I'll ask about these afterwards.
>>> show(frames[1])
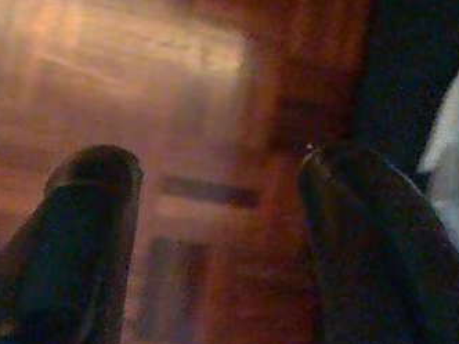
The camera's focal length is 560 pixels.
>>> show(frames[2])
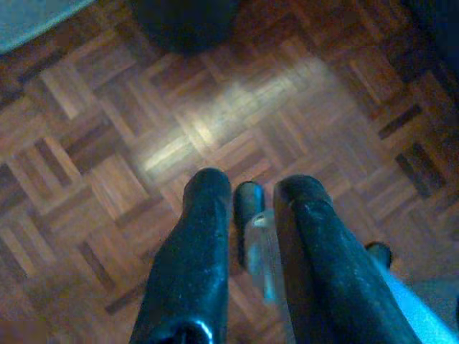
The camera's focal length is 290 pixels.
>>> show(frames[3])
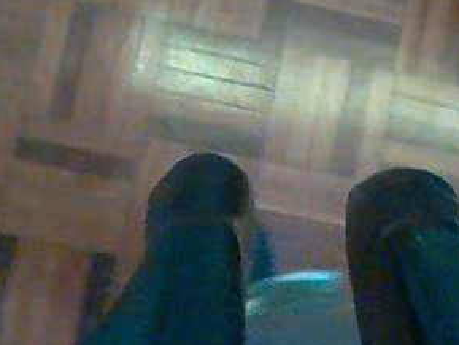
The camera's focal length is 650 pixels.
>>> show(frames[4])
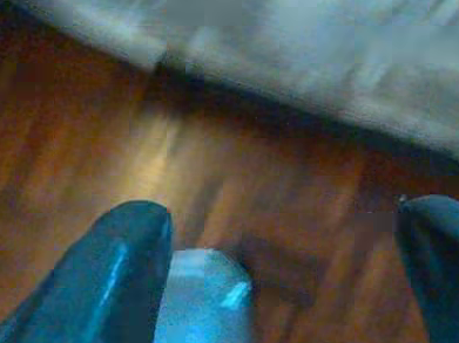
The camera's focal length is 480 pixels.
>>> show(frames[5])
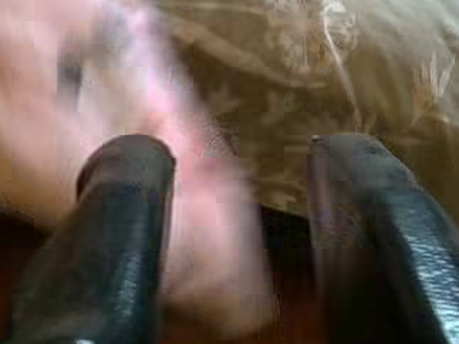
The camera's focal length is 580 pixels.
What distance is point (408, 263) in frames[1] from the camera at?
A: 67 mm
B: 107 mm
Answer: A
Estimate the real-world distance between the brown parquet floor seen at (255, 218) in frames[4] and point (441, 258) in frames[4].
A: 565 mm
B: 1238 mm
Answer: A
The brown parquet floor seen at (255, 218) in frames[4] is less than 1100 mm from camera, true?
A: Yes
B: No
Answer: A
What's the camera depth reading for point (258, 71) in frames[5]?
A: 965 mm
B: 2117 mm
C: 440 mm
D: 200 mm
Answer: C
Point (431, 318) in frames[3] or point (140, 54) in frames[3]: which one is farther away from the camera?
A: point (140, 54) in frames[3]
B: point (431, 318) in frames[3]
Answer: A
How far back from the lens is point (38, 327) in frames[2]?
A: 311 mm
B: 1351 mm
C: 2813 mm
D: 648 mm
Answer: D
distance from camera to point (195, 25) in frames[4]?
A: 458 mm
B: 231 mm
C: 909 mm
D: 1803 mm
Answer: A
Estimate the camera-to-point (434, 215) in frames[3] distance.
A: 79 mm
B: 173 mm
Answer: A
